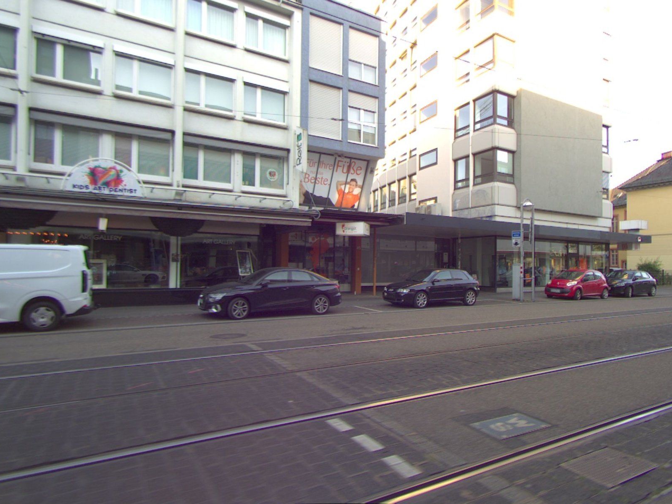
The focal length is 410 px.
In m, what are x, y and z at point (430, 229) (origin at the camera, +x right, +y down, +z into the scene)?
(5.16, -1.16, 22.51)

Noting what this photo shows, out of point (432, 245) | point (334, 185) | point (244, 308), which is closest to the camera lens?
point (244, 308)

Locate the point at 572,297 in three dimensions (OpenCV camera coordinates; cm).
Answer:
(1127, 211, 1939)

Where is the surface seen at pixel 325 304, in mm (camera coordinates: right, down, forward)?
(-344, 1625, 13291)

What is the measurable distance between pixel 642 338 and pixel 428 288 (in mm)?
8047

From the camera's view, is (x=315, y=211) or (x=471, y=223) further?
(x=471, y=223)

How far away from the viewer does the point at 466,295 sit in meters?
16.4

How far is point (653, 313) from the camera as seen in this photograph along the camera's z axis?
11.9 m

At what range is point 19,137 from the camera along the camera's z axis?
1290 cm

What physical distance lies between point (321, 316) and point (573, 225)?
22.8m

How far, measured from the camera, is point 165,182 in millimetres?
15229

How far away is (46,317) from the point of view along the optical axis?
978cm

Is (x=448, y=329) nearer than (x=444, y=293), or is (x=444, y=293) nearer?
(x=448, y=329)

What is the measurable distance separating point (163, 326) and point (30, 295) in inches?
118

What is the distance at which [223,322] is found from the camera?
10712mm

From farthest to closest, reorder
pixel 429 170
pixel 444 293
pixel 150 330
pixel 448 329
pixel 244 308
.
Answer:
1. pixel 429 170
2. pixel 444 293
3. pixel 244 308
4. pixel 150 330
5. pixel 448 329

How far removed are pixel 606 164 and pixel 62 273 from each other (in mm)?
33070

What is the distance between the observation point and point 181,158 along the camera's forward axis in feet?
51.7

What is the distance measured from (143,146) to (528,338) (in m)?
13.9

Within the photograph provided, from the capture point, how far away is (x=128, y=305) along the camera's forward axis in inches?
534

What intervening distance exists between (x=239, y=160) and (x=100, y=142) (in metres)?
4.78

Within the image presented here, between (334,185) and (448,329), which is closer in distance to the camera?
(448,329)

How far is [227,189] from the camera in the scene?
16.3 metres
